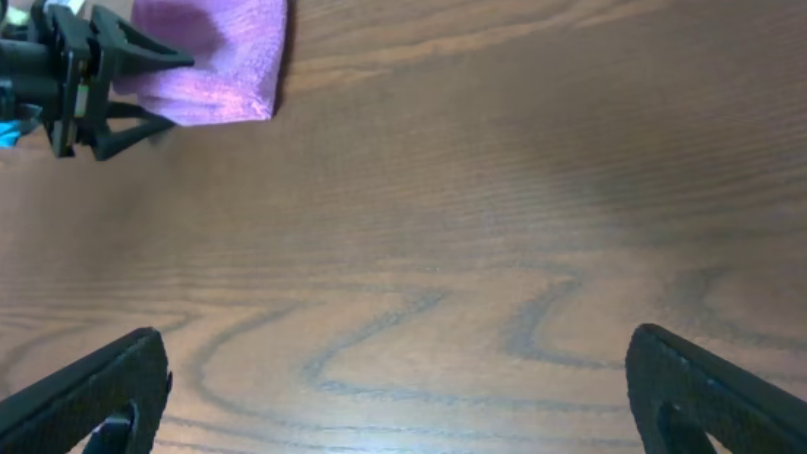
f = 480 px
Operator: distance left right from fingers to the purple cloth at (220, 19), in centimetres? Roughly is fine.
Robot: left: 16 centimetres
